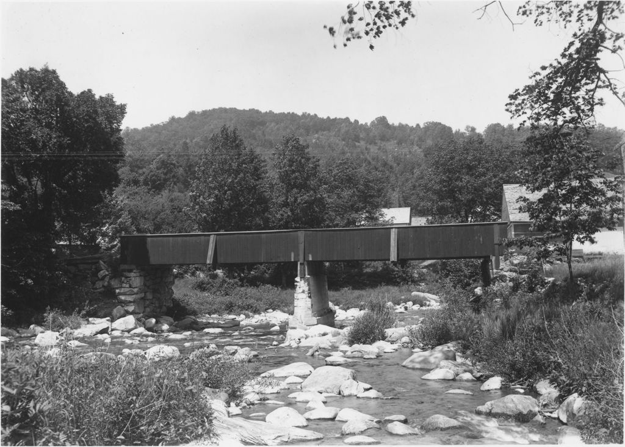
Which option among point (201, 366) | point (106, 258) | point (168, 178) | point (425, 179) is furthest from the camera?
point (168, 178)

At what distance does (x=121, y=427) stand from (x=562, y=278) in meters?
12.1

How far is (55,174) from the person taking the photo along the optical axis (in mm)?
19844

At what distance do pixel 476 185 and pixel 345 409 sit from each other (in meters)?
31.4

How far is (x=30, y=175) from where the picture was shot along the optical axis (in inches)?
762

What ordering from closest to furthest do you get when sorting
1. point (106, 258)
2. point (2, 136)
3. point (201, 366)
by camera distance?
point (201, 366) < point (2, 136) < point (106, 258)

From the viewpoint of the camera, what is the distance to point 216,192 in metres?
31.6

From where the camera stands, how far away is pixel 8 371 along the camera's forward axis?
12.0ft

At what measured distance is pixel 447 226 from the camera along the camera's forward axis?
18391 mm

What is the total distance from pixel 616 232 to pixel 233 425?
25364 mm

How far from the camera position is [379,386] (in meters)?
9.34

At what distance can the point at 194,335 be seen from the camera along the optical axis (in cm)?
1786

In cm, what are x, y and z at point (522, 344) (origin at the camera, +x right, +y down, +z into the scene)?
(344, 198, 864)

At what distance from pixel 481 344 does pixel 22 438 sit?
324 inches

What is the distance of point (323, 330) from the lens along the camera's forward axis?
56.3 ft

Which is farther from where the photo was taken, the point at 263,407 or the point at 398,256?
the point at 398,256

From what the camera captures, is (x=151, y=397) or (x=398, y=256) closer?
(x=151, y=397)

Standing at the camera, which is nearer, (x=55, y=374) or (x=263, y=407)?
(x=55, y=374)

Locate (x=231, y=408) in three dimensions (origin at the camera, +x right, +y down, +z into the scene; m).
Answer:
(-1.09, 2.51, 7.12)

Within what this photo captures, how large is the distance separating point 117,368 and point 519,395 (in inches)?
216

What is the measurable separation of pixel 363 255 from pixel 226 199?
48.7 ft

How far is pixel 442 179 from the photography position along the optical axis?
37000mm

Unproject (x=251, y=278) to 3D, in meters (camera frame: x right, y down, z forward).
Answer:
(-3.81, 3.45, 32.69)
